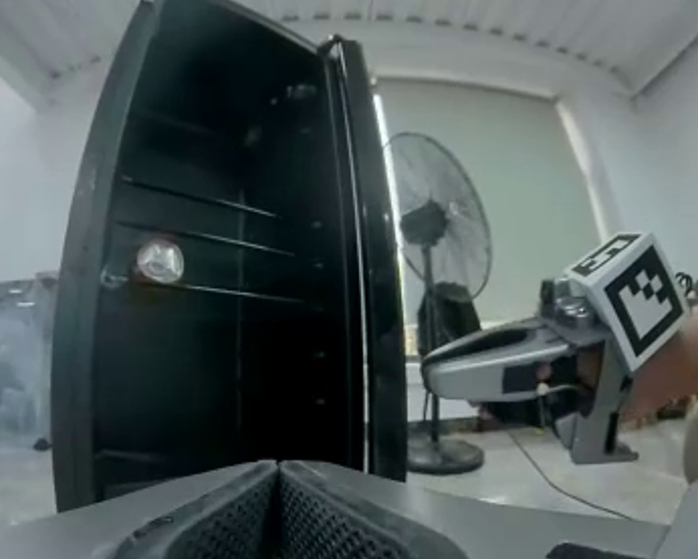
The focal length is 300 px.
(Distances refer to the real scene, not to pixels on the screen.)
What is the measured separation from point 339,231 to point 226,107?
1.406ft

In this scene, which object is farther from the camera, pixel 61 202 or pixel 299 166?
pixel 61 202

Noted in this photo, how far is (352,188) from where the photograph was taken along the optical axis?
0.472 m

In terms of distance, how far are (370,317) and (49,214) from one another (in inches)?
100.12

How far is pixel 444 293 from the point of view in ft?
5.153

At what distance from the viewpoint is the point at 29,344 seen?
34.60 inches

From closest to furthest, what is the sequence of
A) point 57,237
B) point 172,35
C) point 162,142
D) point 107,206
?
point 107,206, point 172,35, point 162,142, point 57,237

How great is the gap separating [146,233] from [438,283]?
1412 mm

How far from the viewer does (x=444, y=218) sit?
1.446 meters

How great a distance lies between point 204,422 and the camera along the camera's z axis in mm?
511

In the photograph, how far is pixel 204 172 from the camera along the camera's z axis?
621 millimetres

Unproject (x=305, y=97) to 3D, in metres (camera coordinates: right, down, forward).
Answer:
(-0.069, -0.354, 0.552)

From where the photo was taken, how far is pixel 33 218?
1.532 metres

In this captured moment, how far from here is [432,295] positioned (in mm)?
1541

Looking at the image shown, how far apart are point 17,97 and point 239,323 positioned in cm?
380.7

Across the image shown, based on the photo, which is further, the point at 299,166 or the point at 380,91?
the point at 380,91

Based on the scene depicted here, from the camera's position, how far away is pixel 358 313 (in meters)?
0.430

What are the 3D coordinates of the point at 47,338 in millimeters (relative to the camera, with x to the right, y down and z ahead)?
(-1312, 235, 909)

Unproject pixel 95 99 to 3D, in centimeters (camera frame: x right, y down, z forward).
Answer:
(-199.3, -161.2, 182.3)

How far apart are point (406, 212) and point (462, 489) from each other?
1.155 m

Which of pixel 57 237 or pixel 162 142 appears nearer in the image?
pixel 162 142

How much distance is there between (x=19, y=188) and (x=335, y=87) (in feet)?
9.373

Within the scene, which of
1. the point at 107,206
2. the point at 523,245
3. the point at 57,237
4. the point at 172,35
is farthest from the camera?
the point at 523,245
